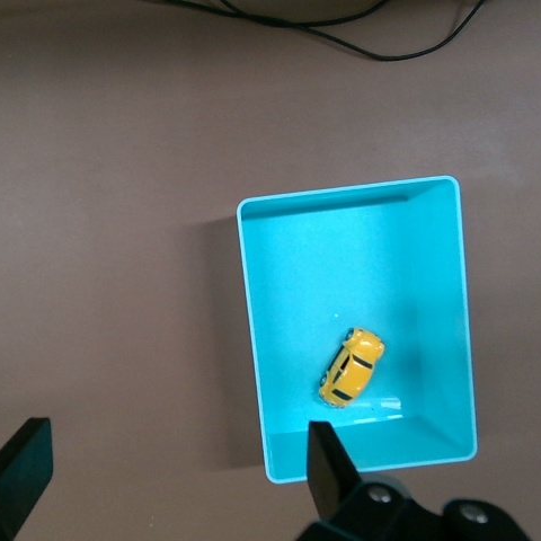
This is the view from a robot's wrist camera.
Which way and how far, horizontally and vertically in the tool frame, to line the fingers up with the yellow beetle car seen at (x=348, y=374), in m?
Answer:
Move 0.188 meters right and 0.115 meters down.
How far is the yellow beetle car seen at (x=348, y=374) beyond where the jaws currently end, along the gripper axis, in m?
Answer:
Looks like 0.378 meters.
